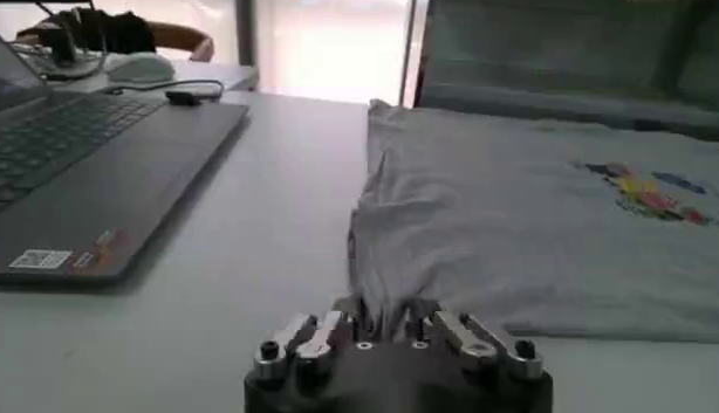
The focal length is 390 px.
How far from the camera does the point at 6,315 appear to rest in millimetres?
199

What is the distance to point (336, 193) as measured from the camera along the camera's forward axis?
1.151 feet

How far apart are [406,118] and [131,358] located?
1.556 ft

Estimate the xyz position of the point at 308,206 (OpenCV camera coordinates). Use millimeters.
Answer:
(-43, 0, 325)

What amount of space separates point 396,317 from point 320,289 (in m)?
0.054

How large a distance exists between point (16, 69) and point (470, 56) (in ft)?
4.344

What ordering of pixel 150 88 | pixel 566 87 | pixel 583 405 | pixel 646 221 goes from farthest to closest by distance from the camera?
pixel 566 87 → pixel 150 88 → pixel 646 221 → pixel 583 405

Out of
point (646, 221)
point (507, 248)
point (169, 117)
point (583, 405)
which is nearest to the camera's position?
point (583, 405)

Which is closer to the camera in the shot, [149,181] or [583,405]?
[583,405]

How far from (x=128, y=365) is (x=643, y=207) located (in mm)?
445

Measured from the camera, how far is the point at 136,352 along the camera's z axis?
0.610 feet

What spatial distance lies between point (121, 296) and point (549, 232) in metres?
0.314

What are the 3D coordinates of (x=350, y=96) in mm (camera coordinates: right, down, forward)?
(-39, -491, 1736)

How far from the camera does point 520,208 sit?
35.6 cm

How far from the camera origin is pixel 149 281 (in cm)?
23.0

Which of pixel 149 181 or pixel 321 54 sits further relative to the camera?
pixel 321 54

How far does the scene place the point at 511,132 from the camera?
55.8cm

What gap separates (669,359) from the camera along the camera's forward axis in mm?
213

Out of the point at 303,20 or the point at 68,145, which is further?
the point at 303,20

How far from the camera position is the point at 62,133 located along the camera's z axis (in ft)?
1.251

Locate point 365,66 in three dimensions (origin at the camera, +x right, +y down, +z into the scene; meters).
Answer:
(0.028, -0.602, 1.667)

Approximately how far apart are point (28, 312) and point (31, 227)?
7.0cm

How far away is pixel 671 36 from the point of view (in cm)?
135.0
